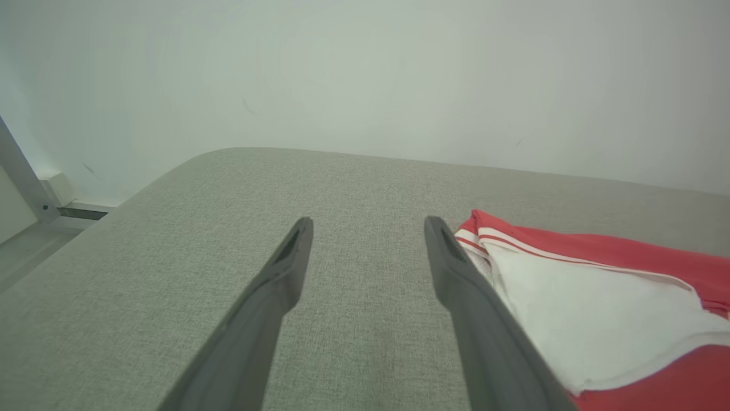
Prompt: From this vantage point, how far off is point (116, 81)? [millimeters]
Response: 574 mm, roughly.

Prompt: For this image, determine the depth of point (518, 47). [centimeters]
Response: Depth: 49.9 cm.

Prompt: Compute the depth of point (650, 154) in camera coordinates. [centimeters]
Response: Close to 57.9 cm.

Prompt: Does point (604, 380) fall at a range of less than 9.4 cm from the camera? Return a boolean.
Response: false

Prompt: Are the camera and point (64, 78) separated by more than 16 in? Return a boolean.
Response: true

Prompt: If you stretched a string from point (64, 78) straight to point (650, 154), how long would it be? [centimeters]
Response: Around 131.0 cm.

